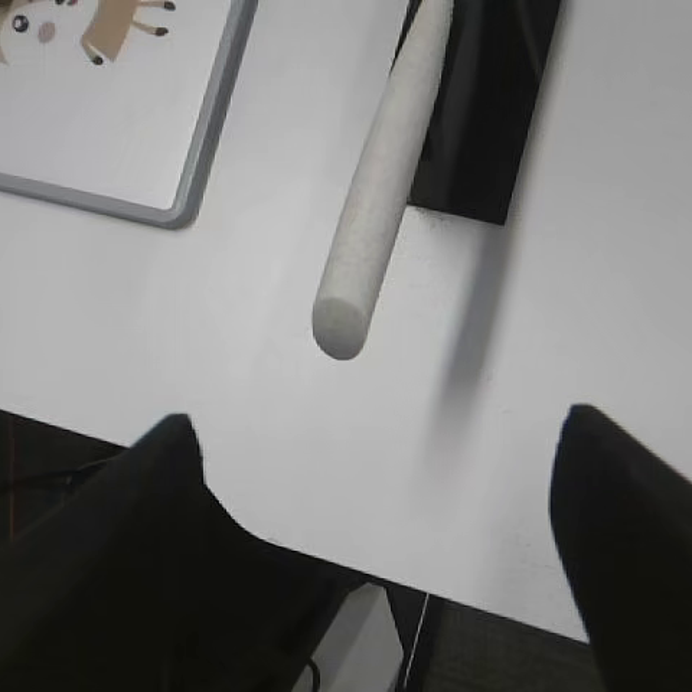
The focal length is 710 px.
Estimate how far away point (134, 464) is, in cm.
9.8
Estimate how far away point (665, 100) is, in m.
0.364
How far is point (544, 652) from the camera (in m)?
0.971
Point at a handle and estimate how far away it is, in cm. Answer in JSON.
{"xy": [381, 183], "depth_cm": 22.1}
